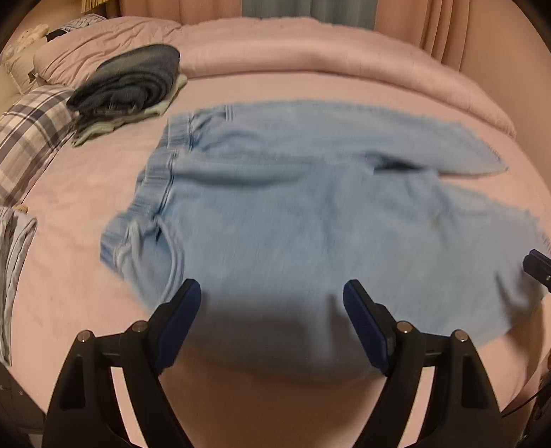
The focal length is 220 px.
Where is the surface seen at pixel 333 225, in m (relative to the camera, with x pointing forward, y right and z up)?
(0.163, 0.045, -0.001)

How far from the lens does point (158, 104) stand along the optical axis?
0.288 metres

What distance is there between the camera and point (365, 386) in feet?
0.321

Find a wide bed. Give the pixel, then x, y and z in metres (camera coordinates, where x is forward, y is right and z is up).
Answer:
(96,178), at (0.200, -0.227, 0.059)

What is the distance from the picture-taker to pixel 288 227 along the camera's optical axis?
160mm

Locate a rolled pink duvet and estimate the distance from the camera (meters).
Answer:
(309, 50), 0.367 meters

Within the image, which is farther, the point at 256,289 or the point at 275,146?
the point at 275,146

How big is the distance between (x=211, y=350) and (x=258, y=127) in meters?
0.232

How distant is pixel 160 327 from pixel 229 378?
0.203 ft

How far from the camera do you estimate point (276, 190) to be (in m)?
0.180

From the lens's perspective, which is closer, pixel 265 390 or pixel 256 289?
pixel 265 390

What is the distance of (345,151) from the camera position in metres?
0.222

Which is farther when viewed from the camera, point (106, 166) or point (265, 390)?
point (106, 166)

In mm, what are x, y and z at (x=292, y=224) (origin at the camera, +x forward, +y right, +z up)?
(161, 12, 0)

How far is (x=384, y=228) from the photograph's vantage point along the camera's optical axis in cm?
16.4

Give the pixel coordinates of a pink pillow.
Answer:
[96,46]

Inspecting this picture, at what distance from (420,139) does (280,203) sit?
28.0 centimetres

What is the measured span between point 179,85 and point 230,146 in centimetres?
28.9

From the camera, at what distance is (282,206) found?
0.559 ft

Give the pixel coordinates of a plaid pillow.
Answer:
(22, 142)

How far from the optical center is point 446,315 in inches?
4.74
